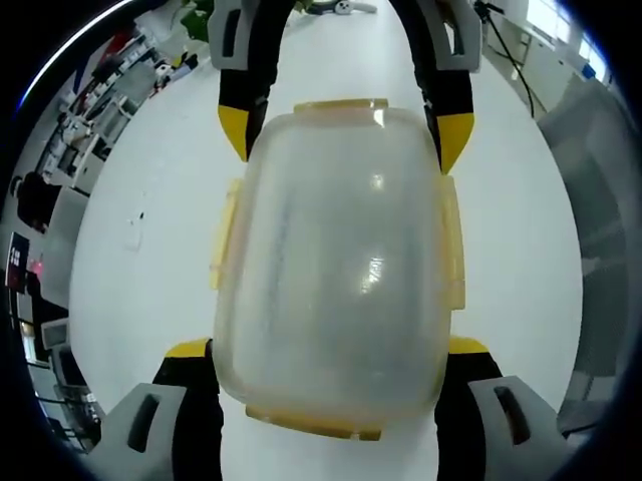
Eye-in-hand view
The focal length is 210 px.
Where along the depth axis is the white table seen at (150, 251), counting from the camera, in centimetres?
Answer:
around 20.6 cm
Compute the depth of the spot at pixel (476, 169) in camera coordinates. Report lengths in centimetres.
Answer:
around 16.0 cm
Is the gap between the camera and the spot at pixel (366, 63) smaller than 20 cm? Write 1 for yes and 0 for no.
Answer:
0
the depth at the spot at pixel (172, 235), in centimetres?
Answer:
around 20.3 cm
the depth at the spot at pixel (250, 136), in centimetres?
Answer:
around 11.3 cm
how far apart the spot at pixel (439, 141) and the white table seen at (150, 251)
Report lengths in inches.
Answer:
around 12.4 in
